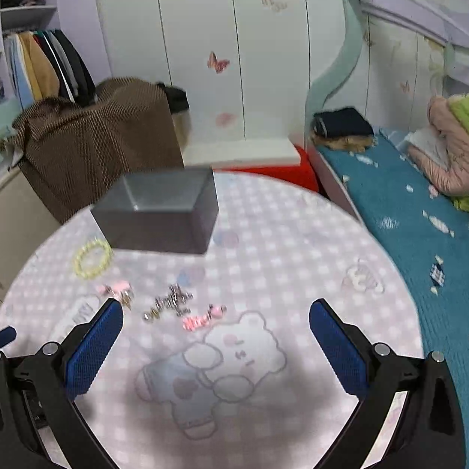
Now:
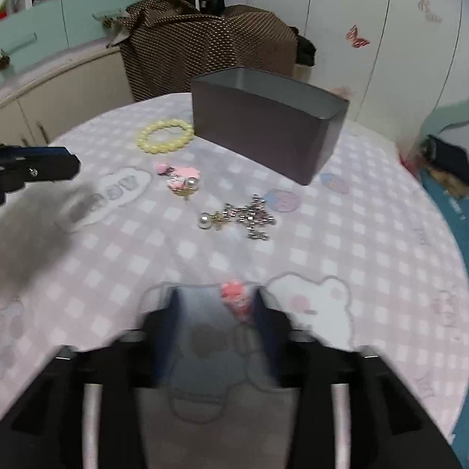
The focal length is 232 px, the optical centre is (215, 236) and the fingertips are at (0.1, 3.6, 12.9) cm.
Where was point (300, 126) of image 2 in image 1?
[177, 222]
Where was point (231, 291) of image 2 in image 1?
[184, 353]
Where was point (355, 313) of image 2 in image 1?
[272, 328]
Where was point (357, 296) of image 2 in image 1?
[269, 316]
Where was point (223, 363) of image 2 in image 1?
[201, 397]
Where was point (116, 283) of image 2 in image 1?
[114, 380]
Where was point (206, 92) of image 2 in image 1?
[104, 218]
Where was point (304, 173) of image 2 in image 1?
[199, 246]
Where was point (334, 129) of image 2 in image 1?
[206, 204]
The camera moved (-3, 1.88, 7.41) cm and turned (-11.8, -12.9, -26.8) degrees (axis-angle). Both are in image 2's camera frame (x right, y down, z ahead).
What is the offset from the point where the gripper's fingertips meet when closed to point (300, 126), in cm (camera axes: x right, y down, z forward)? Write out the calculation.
Same point in image 1: (177, 222)
Lens distortion: too large to triangulate
Depth ≈ 15.8 cm
Right of the camera ≈ 6.6 cm
Down from the camera ≈ -8.5 cm
Offset = (right, down, depth) − fingertips = (6.6, -8.5, 15.8) − (0.1, 3.6, 12.9) = (6.5, -12.1, 2.9) cm
Would the fingertips close on that exact spot? no
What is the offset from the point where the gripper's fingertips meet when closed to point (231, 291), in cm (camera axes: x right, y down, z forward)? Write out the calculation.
Same point in image 1: (184, 353)
Lens distortion: too large to triangulate
Depth ≈ 13.7 cm
Right of the camera = (x − centre x) × depth ÷ focal length = (231 − 215) × 13.7 ÷ 232 = 0.9 cm
Down from the camera = (y − centre y) × depth ÷ focal length = (291 − 236) × 13.7 ÷ 232 = 3.2 cm
Offset = (right, down, depth) − fingertips = (0.9, 3.2, 13.7) − (0.1, 3.6, 12.9) = (0.8, -0.4, 0.8) cm
Would the fingertips close on that exact spot? maybe
